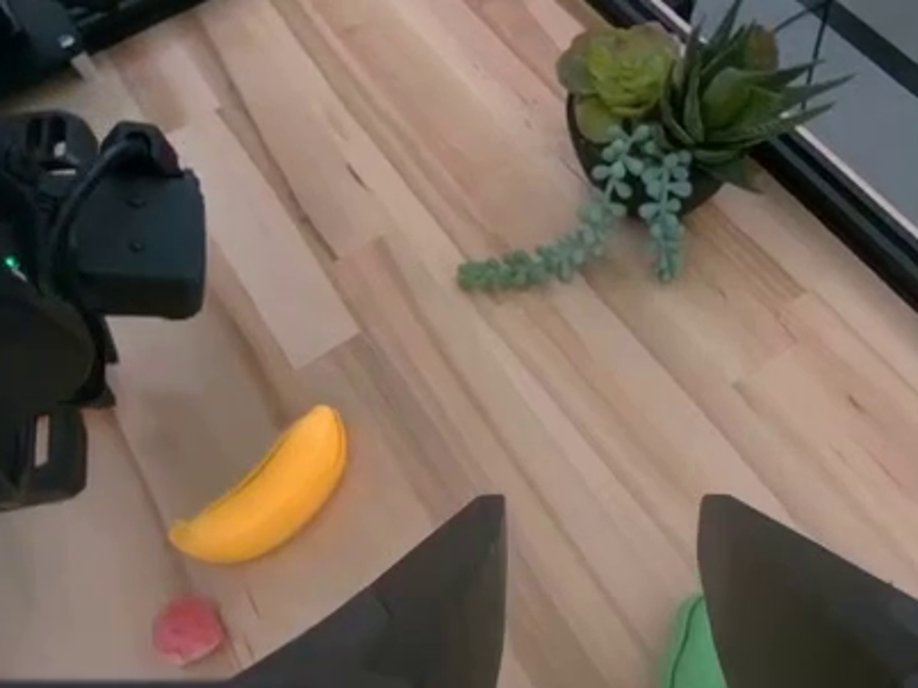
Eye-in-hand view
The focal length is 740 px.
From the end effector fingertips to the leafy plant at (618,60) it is 33 cm.
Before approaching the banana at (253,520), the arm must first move 14 cm left and 12 cm down.
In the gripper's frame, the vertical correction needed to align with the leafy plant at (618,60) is 8 cm up.
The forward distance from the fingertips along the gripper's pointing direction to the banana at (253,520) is 20 cm.
